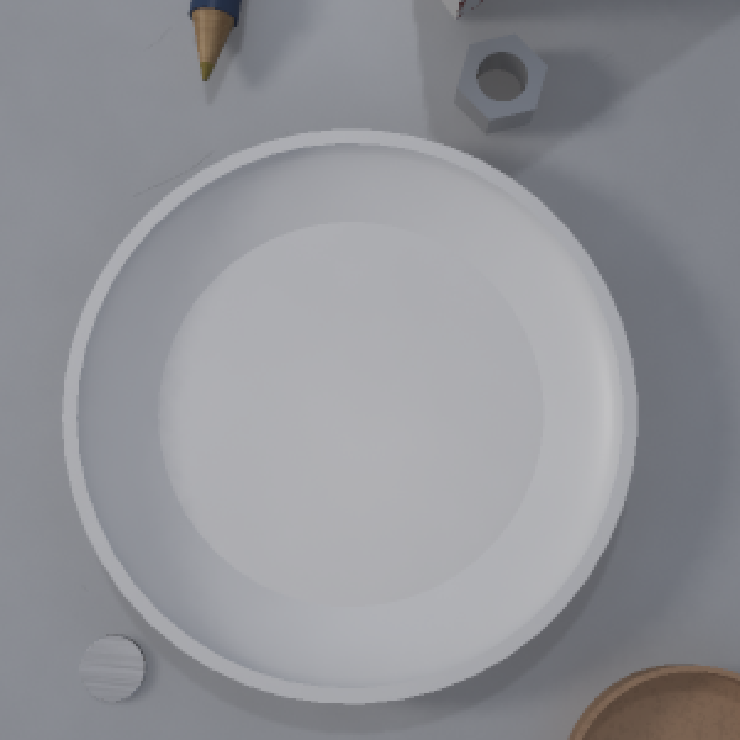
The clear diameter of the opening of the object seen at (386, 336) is 6.4 inches.
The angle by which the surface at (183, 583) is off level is 28 deg.
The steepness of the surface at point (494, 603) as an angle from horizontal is 28 deg.
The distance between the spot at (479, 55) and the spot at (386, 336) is 3.7 inches.
